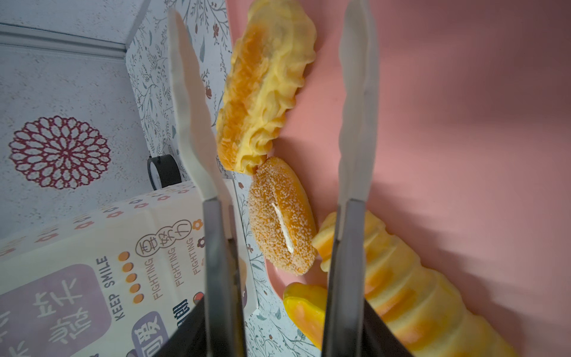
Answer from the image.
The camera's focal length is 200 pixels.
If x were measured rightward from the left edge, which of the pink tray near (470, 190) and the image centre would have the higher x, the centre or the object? The object.
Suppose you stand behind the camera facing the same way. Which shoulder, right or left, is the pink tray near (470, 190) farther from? Left.
